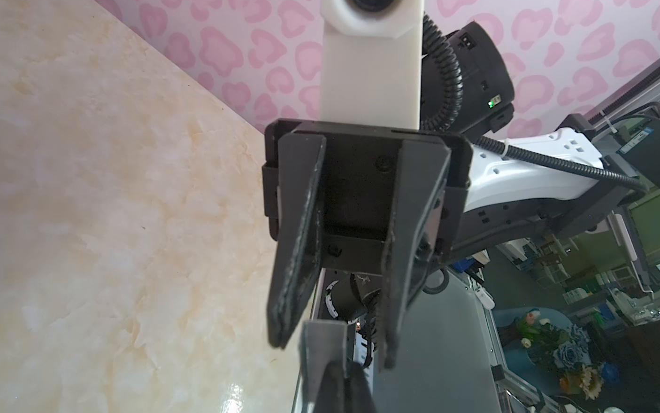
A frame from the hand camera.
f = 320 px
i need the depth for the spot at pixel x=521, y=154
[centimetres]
The depth is 27.6 centimetres.
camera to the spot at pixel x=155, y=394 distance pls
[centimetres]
I'd say 32.3 centimetres.
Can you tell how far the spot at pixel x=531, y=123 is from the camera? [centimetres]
Estimated at 62.1 centimetres.
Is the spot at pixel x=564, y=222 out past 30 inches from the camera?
no
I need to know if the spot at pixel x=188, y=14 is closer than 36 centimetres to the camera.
no
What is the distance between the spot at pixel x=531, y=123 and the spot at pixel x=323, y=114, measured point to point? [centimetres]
63.1 centimetres or so.
